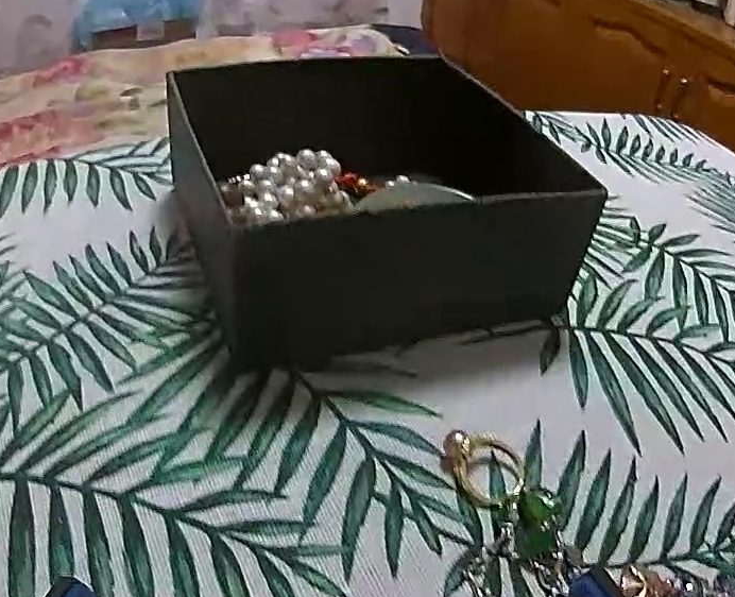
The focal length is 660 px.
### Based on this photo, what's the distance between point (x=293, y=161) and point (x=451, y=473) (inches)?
5.1 inches.

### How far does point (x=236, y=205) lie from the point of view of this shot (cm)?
23.5 centimeters.

